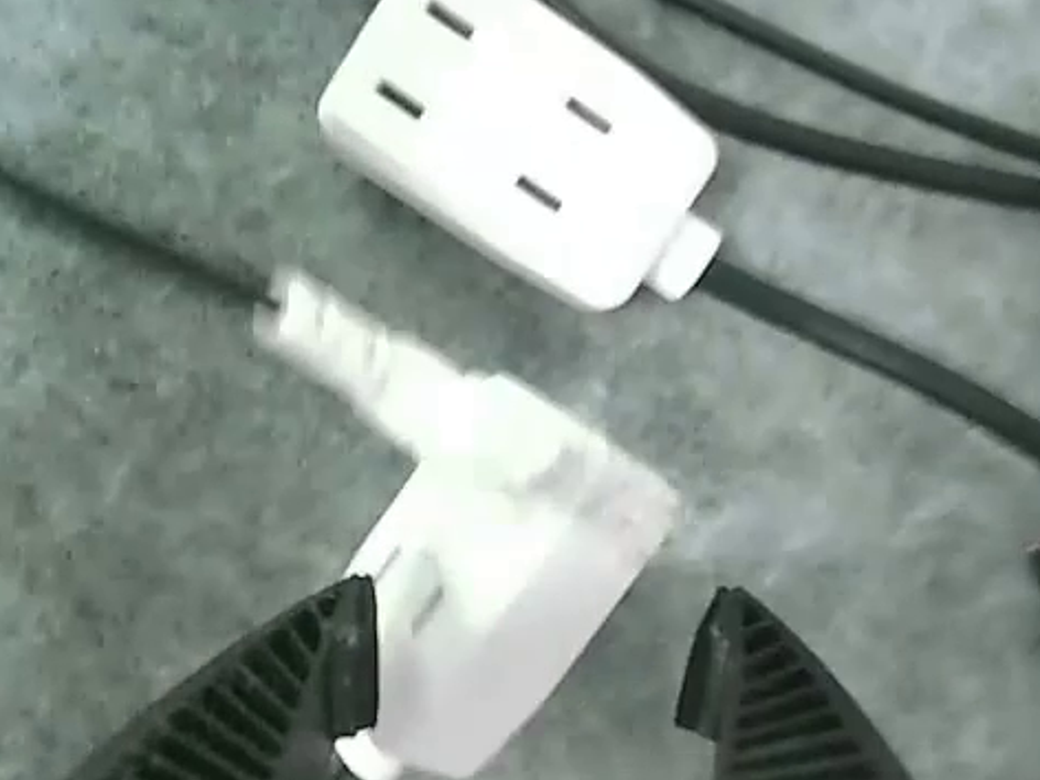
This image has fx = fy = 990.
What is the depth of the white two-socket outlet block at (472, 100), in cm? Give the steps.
Physical size ≈ 4.8 cm
Opposite edges: (364, 28), (674, 235)
Apparent size = √((674 − 364)² + (235 − 28)²) = 373 px
Distance = focal length × physical size ÷ apparent size = 990 × 4.8 ÷ 373 = 12.7 cm
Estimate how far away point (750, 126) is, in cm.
14.7
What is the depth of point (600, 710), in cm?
15.1
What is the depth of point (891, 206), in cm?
14.9
